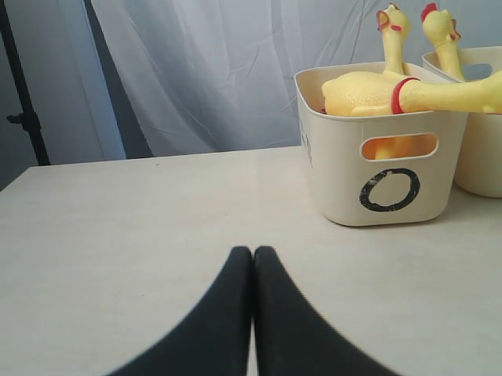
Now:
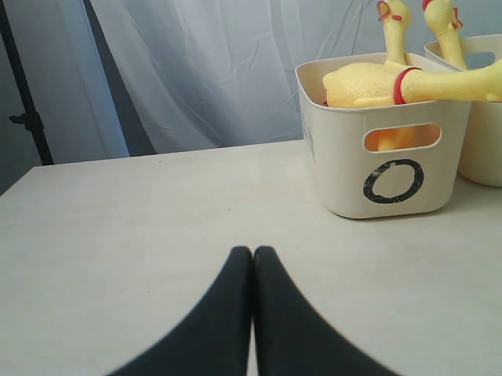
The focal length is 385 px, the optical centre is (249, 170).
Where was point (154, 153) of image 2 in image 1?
[151, 156]
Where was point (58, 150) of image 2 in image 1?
[55, 150]
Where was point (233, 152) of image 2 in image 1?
[230, 157]
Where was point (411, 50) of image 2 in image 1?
[409, 60]
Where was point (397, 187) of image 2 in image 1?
[393, 196]
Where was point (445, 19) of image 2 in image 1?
[444, 30]
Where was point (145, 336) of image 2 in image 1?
[139, 340]
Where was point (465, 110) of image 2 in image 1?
[462, 121]
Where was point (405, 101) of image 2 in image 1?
[402, 111]
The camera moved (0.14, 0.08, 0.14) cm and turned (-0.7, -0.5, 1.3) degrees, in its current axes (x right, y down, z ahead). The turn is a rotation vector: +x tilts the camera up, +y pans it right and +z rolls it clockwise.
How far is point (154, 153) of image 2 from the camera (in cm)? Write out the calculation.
Match in image 1: (151, 156)
Lens distortion: small
Corrected for the turn = (151, 156) rotated by (0.7, 0.5, -1.3) degrees = (154, 154)
Parallax in y = 154 - 153 = 1 px, too small to triangulate
Estimated depth: about 101.9 cm
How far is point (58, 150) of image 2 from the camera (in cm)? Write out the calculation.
Match in image 1: (55, 150)
Lens distortion: small
Corrected for the turn = (55, 150) rotated by (0.7, 0.5, -1.3) degrees = (59, 150)
Parallax in x = 59 - 58 = 1 px, too small to triangulate
Estimated depth: about 111.5 cm
